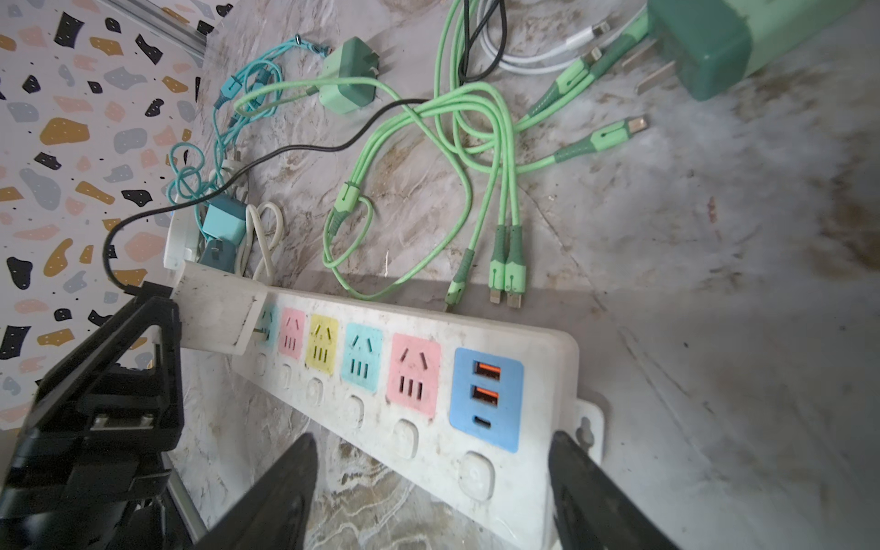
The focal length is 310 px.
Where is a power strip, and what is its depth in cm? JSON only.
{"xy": [444, 392], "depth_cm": 14.1}
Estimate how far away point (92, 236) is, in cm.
57.5
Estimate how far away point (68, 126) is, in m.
0.543
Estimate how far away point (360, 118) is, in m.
0.267
